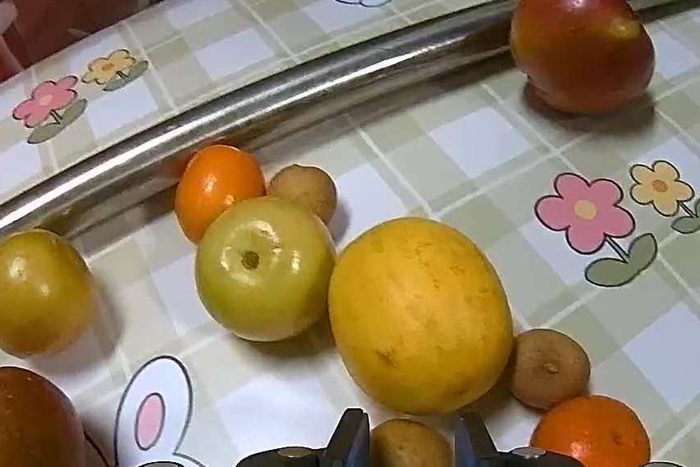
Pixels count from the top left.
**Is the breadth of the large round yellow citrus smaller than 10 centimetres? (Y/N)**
Y

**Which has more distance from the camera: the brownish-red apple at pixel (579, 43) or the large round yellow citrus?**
brownish-red apple

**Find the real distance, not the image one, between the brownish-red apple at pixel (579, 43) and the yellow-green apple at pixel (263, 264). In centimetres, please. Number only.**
15.1

